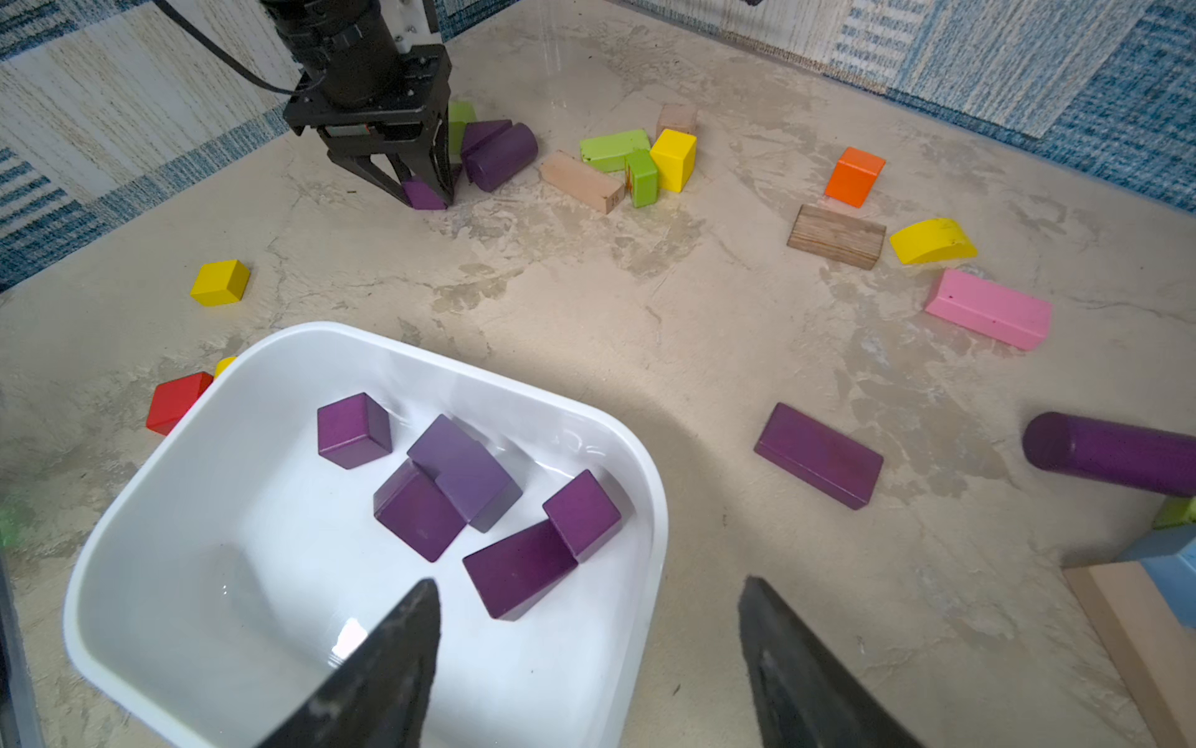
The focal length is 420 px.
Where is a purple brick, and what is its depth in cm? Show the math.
Pixel: (799, 445)
Endpoints: (806, 482), (834, 430)
Span in the image = √((834 - 806)² + (482 - 430)²) = 59 px
Physical span ≈ 3.2 cm
Distance from the camera = focal length × physical span / span in the image = 420 × 3.2 / 59 = 22.8 cm
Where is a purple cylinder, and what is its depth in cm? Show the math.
Pixel: (492, 164)
Endpoints: (471, 178), (535, 137)
Span in the image = √((535 - 471)² + (178 - 137)²) = 76 px
Physical span ≈ 6.7 cm
Distance from the camera = focal length × physical span / span in the image = 420 × 6.7 / 76 = 37.0 cm
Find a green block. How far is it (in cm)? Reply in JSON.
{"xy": [641, 167], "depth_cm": 33.3}
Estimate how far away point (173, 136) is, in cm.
45.1
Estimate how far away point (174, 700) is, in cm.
16.3
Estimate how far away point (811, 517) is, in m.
0.23
